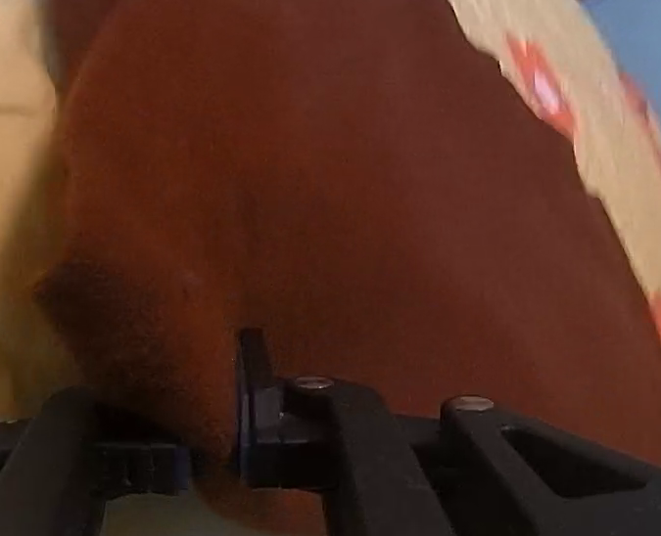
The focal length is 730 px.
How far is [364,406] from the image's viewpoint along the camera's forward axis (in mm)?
100

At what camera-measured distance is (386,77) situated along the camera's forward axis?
11.23 inches

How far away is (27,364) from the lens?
0.429 feet

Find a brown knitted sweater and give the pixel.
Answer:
[317,132]

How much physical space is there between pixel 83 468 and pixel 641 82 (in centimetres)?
152.0

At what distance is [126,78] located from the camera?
166mm

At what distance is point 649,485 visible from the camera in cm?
7.8

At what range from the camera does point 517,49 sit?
51.5cm

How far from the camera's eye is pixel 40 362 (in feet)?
0.437

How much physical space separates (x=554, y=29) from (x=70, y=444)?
0.669m

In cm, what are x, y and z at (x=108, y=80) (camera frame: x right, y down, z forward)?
(-5.2, -4.4, 16.2)

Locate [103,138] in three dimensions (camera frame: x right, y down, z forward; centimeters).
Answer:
(-5.0, -2.8, 15.4)

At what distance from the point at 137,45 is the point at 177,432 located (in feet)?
0.357

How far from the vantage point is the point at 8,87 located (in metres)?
0.147

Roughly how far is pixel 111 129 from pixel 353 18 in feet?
0.514
